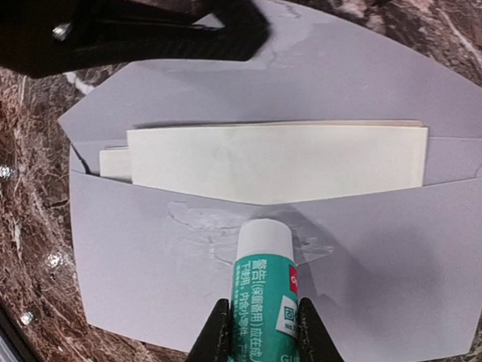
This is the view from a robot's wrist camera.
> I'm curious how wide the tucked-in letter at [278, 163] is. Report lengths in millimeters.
Just about 32 mm.
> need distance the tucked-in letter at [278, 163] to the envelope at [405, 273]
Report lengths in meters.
Roughly 0.075 m.
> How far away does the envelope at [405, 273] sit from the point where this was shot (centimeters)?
About 11.2 cm from the camera.
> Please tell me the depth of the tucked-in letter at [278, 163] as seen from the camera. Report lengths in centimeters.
It's about 11.7 cm away.
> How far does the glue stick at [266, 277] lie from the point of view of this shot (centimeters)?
It's about 8.6 cm away.
